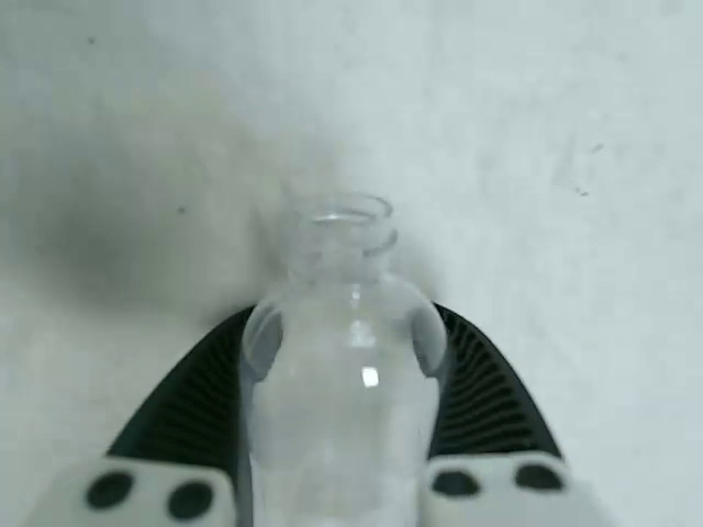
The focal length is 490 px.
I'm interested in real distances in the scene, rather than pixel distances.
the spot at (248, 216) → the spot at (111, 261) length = 4cm.
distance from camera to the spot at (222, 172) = 12cm.
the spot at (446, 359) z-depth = 11cm.
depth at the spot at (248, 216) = 13cm.
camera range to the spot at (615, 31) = 11cm.
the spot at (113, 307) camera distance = 13cm.
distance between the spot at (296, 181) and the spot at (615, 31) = 8cm.
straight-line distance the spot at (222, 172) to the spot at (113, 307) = 5cm.
